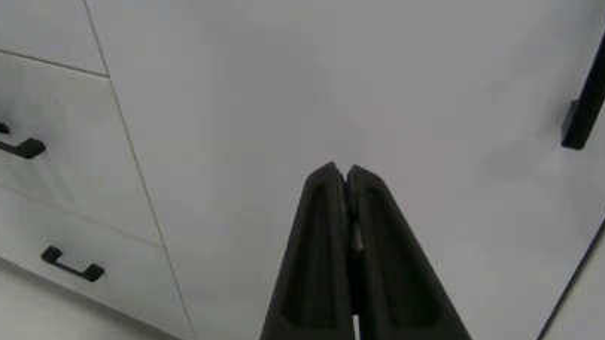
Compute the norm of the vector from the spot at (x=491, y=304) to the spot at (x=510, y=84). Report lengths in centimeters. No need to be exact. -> Around 20 cm
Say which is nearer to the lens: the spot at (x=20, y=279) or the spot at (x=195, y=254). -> The spot at (x=195, y=254)
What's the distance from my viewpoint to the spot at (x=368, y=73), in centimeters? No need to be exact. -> Around 30 cm
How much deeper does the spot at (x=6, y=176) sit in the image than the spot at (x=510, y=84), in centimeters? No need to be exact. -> Around 35 cm
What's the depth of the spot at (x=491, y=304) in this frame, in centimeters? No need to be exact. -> Around 38 cm
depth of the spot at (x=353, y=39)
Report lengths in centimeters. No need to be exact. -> Around 29 cm
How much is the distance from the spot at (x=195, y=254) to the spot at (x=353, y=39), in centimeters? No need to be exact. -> Around 32 cm
